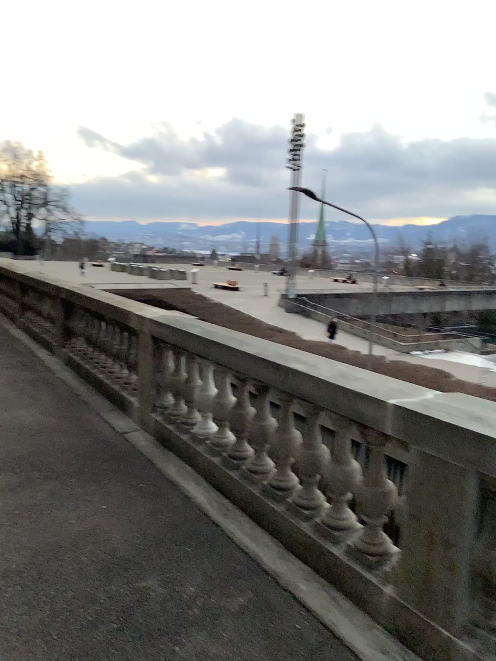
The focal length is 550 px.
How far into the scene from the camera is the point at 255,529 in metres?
3.33

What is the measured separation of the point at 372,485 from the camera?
8.82 feet

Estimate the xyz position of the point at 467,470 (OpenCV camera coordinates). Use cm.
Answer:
(84, 56, 210)

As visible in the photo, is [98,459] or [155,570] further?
[98,459]

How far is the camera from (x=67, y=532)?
10.4ft

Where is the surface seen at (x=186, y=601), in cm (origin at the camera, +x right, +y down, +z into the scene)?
(-29, 133, 262)

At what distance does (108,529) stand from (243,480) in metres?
0.92

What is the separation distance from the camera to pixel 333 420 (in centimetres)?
291

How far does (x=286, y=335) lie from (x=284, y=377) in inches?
17.3

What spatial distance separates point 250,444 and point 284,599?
1.15 m

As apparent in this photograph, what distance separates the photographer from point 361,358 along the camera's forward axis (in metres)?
3.06

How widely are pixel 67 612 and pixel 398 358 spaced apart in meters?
2.06

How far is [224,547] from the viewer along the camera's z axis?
123 inches

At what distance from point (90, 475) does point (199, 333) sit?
4.20 ft

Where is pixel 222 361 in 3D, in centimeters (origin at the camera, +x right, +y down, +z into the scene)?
(-18, 27, 391)

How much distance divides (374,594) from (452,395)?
1001 millimetres

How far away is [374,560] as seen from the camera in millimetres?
2693

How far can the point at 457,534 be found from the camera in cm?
215

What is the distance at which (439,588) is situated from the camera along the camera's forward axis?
2.25 meters
